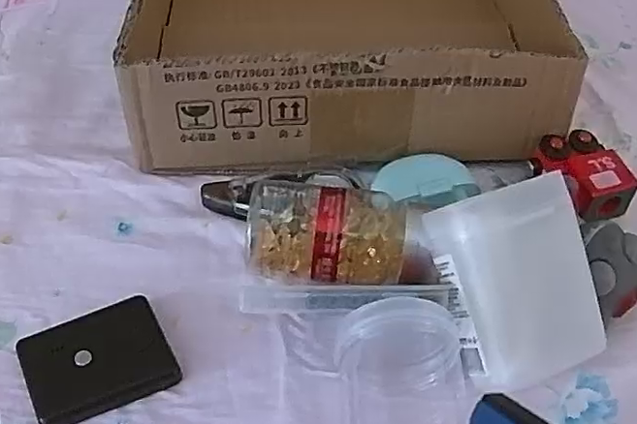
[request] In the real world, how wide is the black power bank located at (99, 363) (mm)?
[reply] Roughly 68 mm.
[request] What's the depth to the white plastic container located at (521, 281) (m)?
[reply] I'd estimate 0.279 m.
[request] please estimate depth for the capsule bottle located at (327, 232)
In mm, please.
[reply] 318 mm.
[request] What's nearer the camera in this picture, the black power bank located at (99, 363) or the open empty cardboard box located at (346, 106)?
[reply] Going with the black power bank.
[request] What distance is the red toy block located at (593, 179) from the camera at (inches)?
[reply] Its depth is about 13.8 in.
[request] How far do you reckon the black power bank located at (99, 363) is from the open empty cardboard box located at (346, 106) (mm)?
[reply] Looks like 177 mm.
